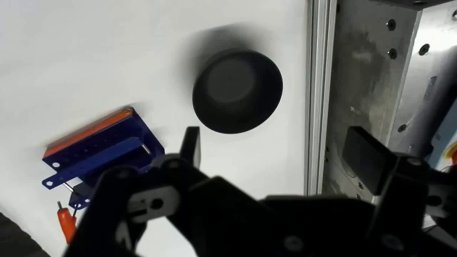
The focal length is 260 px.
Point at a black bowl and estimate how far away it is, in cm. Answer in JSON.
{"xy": [237, 92], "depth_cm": 51.0}
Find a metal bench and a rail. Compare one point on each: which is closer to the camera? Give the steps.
Metal bench: pixel (364, 71), depth ≈ 43.5 cm
Rail: pixel (318, 106), depth ≈ 54.5 cm
Compare the depths: 43.5 < 54.5
Closer to the camera: metal bench
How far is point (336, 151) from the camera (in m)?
0.590
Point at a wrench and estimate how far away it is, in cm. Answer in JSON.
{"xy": [66, 225], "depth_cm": 43.2}
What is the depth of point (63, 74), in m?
0.429
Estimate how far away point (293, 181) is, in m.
0.699
